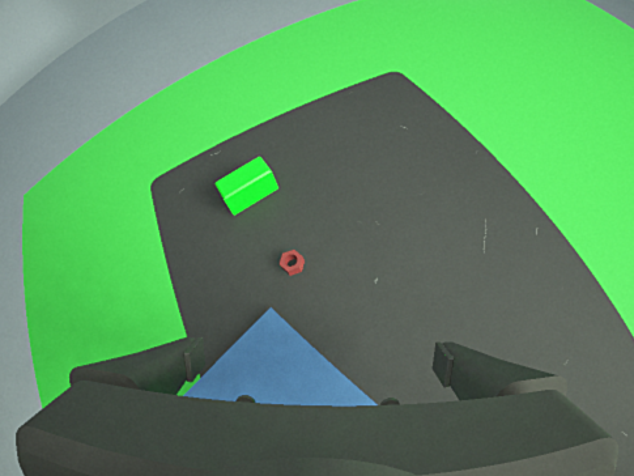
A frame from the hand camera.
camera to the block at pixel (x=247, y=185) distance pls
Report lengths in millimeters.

231

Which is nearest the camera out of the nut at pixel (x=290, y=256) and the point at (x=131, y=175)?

nut at pixel (x=290, y=256)

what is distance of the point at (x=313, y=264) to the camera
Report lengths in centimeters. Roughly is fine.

22

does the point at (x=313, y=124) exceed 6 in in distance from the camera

Yes.

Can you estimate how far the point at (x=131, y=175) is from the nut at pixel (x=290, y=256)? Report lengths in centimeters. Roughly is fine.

18

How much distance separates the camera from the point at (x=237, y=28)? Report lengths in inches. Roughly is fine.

83

